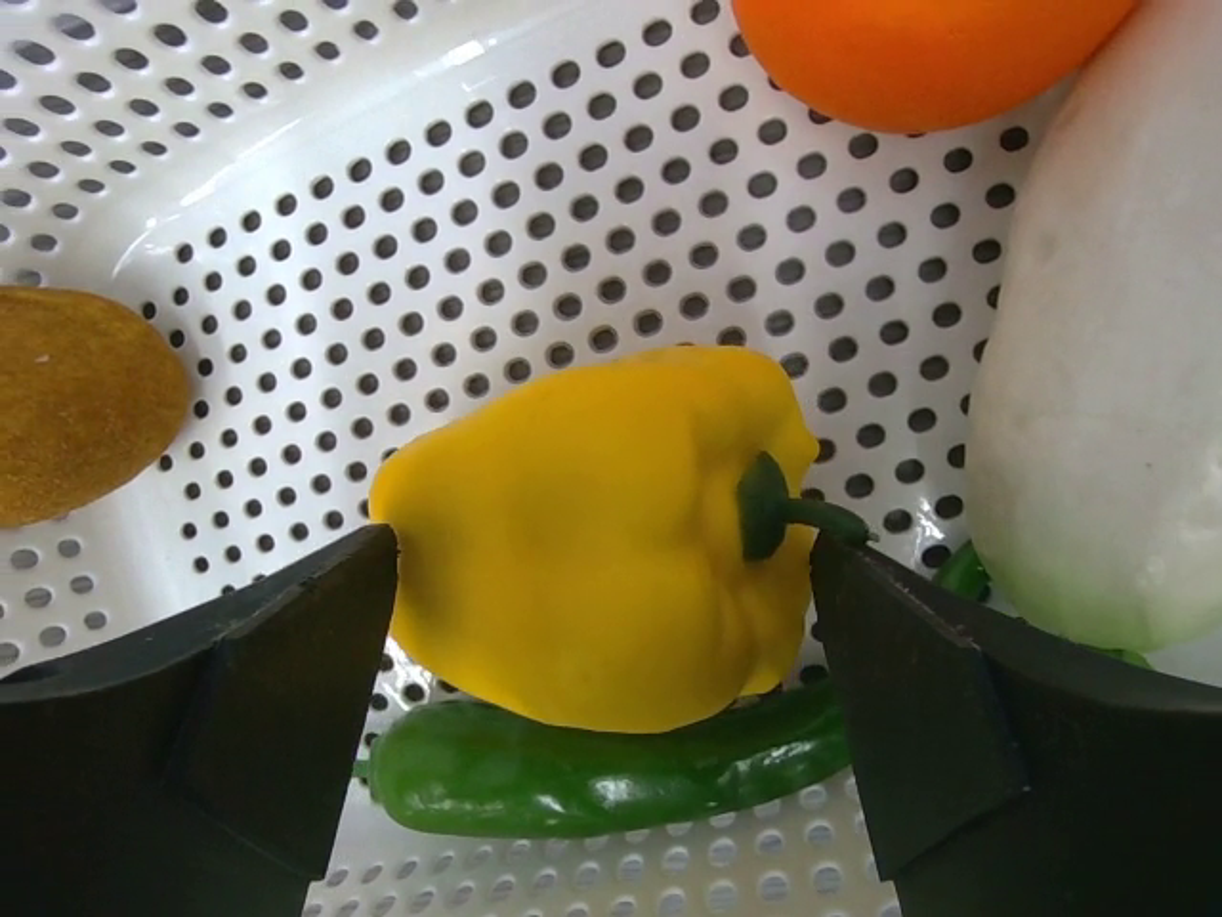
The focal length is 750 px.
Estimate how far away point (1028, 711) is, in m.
0.073
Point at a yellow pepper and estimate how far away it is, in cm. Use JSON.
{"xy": [579, 533], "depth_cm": 13.1}
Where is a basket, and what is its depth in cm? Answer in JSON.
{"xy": [384, 211], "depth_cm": 19.7}
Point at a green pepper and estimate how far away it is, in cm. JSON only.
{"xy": [468, 768], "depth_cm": 17.5}
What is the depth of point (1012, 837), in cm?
7.5
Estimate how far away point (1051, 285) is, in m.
0.129
